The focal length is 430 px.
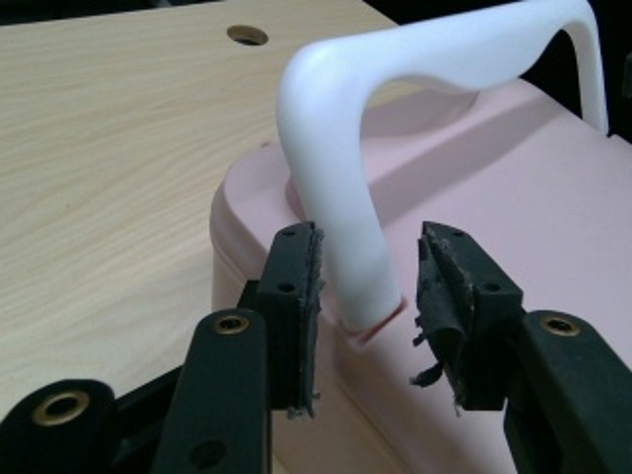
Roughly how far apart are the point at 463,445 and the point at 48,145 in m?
0.363

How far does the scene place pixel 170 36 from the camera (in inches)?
18.93

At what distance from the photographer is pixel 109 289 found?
27.3 centimetres

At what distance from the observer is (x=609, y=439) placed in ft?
0.153

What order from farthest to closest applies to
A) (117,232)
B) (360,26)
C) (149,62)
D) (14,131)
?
(360,26) > (149,62) > (14,131) > (117,232)

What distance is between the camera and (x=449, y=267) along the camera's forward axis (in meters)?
0.081

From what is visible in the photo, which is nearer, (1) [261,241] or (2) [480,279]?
(2) [480,279]

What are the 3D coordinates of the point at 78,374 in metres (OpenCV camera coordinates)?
(-0.130, 0.075, 0.238)

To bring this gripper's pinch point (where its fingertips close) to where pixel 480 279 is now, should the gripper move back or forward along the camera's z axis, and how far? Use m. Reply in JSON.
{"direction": "back", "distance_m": 0.040}

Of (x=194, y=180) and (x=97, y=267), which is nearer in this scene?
(x=97, y=267)

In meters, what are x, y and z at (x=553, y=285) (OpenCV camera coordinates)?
(0.080, 0.016, 0.141)

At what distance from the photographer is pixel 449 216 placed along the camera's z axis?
15.6 centimetres

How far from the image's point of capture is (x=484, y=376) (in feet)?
0.242

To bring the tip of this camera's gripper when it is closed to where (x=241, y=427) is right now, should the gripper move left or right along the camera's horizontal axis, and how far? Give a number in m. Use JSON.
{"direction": "left", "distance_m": 0.022}

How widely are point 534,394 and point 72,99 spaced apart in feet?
1.390

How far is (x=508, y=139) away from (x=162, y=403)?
0.190m

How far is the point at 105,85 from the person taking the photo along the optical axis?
0.400 m

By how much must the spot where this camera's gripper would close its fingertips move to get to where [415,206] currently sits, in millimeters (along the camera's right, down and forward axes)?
(22, -19, 41)

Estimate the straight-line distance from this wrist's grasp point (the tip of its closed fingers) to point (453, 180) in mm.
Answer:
76

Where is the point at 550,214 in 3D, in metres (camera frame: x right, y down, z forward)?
(0.095, -0.009, 0.170)

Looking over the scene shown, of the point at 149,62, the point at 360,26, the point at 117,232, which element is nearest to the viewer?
the point at 117,232

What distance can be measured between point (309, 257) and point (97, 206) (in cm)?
27.4

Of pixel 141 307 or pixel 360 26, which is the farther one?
pixel 360 26

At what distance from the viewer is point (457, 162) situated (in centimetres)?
17.8

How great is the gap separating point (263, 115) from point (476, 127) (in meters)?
0.267

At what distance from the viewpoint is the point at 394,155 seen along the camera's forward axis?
174 millimetres

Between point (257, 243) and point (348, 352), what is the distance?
2.07 inches
